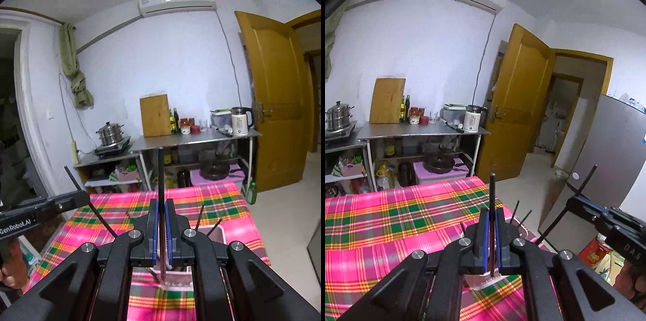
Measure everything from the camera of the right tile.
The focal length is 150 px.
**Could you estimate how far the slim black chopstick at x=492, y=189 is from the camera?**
0.4 feet.

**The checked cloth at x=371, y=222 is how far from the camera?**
1.2 feet.

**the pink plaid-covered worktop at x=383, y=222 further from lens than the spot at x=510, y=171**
No.

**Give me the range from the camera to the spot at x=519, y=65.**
4.5 feet.

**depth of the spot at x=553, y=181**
8.2 feet.

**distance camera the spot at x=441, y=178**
4.5 feet.

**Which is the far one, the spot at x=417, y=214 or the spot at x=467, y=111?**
The spot at x=467, y=111.

